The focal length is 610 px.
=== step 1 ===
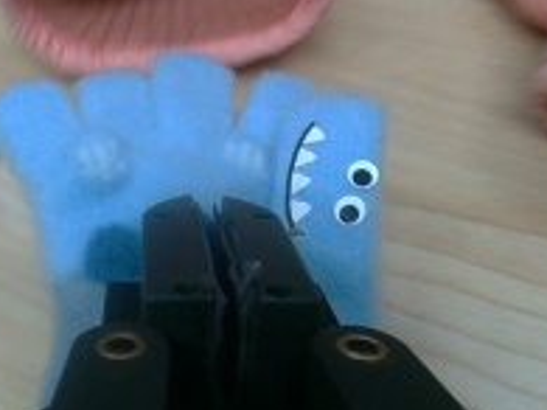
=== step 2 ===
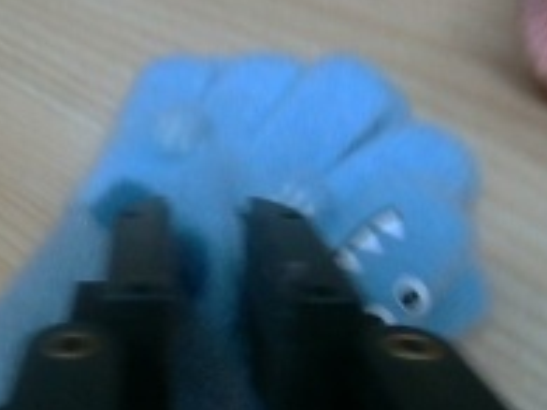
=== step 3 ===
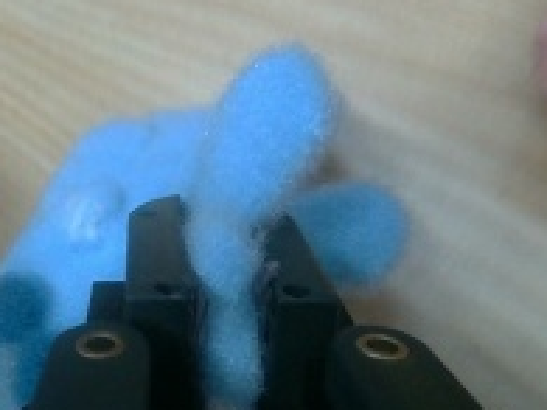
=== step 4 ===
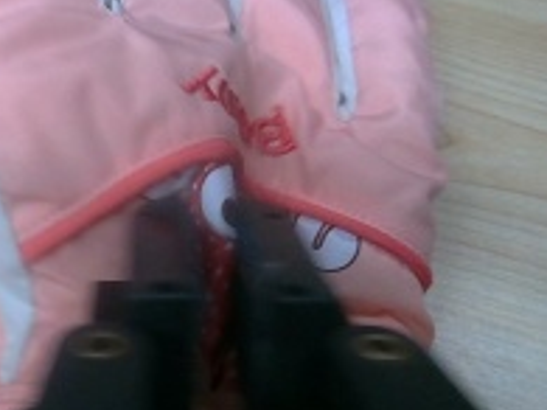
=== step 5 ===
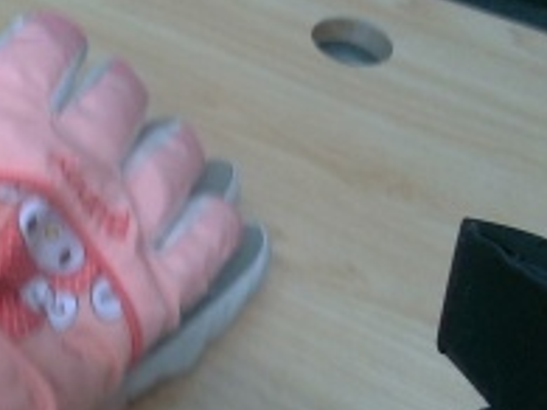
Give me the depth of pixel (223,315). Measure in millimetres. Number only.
228
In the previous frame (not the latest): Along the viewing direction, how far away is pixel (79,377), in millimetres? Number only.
62
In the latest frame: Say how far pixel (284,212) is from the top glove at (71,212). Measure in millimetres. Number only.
136
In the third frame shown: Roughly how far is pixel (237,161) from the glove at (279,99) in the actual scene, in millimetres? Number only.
12
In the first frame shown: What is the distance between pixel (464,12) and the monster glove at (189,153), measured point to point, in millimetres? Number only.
140
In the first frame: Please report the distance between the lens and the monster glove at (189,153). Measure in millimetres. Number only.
116
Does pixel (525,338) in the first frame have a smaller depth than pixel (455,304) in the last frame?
Nope
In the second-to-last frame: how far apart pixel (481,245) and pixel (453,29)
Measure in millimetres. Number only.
60
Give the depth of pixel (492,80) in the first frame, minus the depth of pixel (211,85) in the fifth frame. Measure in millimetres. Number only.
-142
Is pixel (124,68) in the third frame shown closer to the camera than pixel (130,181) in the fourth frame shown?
Nope
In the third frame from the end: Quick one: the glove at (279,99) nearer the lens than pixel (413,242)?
Yep
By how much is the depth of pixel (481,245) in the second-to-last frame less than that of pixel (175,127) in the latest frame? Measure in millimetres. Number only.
113
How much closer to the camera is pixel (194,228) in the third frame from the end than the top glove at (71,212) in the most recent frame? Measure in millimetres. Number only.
84
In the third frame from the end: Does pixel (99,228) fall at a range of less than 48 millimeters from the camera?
Nope
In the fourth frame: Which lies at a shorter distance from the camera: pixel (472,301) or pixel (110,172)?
pixel (110,172)
